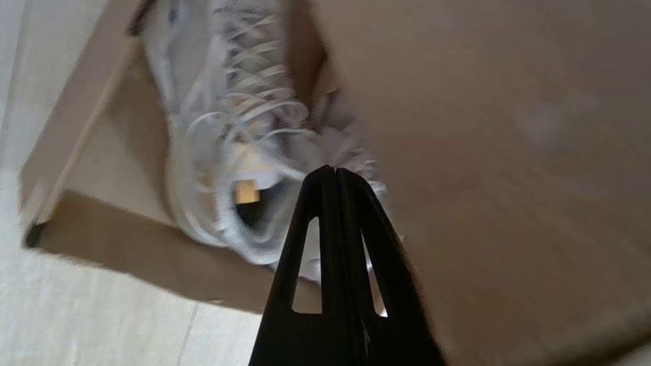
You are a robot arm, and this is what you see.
Distance, the surface at [156, 330] to the surface at [116, 281]? (Unit: cm) 8.8 centimetres
Give the depth of the surface at [200, 349] relative to the camera. (Unit: cm) 54.0 centimetres
Report the depth value at the surface at [116, 281]. (Unit: cm) 44.0 centimetres
From where this photo was taken, how far away is the surface at [32, 163]? (Unit: cm) 34.1 centimetres
